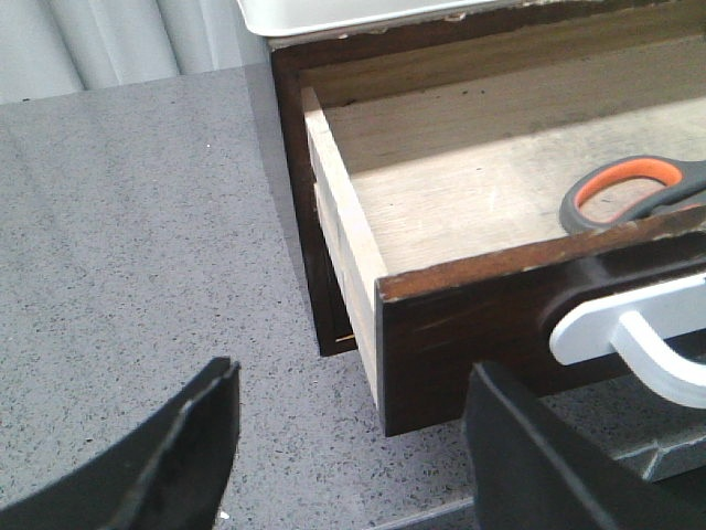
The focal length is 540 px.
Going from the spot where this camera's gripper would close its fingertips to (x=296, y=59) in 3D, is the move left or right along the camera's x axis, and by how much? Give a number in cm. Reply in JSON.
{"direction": "left", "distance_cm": 2.5}

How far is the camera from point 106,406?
35.3cm

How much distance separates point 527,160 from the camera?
30.8 cm

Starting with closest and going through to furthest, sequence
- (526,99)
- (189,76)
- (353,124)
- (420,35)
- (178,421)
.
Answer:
1. (178,421)
2. (420,35)
3. (353,124)
4. (526,99)
5. (189,76)

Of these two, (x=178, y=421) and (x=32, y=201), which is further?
(x=32, y=201)

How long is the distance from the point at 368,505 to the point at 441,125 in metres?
0.215

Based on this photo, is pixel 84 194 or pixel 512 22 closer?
pixel 512 22

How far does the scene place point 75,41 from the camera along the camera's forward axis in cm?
68.1

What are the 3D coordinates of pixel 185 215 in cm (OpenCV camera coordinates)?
(-15.4, -2.5, 50.1)

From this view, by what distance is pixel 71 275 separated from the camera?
0.450 metres

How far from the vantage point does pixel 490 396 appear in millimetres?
98

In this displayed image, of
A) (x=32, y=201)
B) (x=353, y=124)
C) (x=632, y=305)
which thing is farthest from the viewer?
(x=32, y=201)

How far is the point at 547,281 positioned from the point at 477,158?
0.159 metres

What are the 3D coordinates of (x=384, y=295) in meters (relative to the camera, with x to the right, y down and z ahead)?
(0.009, 0.015, 0.153)

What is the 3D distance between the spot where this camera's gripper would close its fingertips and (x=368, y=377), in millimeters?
89

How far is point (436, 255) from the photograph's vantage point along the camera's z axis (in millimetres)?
260

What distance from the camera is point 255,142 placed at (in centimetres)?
59.4

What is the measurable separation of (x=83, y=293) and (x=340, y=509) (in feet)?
0.883

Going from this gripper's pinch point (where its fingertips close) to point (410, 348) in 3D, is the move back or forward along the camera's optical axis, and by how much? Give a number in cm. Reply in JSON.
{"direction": "forward", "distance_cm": 5.2}

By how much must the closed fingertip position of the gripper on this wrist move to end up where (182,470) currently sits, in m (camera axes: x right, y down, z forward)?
(-0.024, 0.000, -0.038)

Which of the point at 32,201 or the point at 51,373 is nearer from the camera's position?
the point at 51,373

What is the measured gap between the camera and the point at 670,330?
18.4 centimetres

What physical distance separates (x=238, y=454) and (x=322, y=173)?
19.2 centimetres

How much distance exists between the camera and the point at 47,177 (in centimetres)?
56.6

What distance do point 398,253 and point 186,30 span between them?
1.885ft

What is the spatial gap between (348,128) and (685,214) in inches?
7.03

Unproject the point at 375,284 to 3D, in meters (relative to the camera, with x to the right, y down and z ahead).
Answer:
(0.006, 0.012, 0.159)
